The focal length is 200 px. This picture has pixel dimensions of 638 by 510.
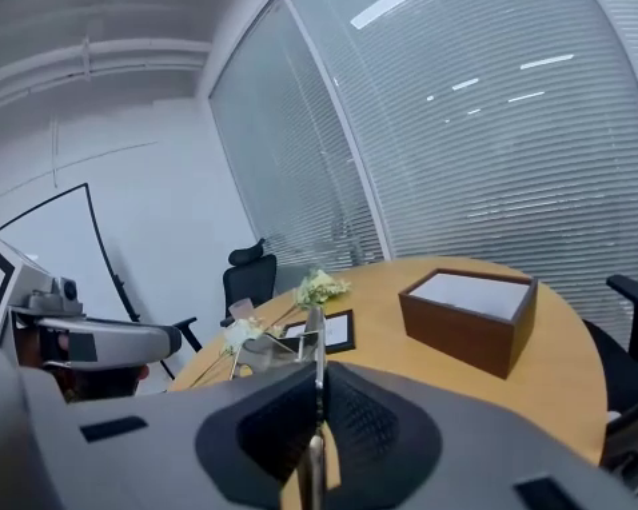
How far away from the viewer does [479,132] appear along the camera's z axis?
489 mm

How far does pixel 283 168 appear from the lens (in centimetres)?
114.9

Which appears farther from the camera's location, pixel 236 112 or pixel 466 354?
pixel 236 112

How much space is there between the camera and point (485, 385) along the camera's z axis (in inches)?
7.64

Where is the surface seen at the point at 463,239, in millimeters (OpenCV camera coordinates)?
(531, -60, 643)

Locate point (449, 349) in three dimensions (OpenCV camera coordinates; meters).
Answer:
(0.210, 0.151, 0.271)

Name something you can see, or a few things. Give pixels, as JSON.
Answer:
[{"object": "thin metal strip", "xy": [316, 370]}]

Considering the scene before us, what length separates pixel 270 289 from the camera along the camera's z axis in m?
1.281

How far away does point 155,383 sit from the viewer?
1.111m

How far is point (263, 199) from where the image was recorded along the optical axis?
54.48 inches

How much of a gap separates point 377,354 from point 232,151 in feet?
5.526

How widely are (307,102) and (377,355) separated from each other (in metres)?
1.104

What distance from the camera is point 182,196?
1.403 metres

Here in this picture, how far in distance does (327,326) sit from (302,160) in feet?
2.904

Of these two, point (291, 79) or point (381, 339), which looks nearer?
point (381, 339)

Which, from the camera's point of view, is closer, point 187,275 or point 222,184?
point 187,275

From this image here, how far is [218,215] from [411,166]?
1435mm

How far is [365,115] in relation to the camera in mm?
726
